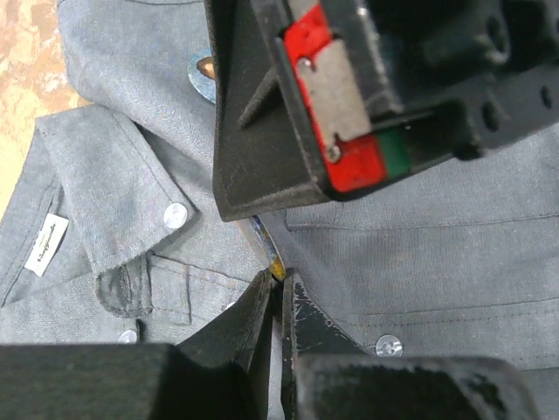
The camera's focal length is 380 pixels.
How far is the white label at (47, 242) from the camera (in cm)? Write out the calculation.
Real size ≈ 3.2 cm
Opposite edges: (34, 272), (59, 217)
Size in the image = √((59 - 34)² + (272 - 217)²) = 60 px
Depth = focal length · real size / size in the image = 380 · 3.2 / 60 = 20.3 cm
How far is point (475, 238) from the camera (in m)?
0.17
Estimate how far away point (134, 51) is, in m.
0.19
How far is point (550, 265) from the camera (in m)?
0.16
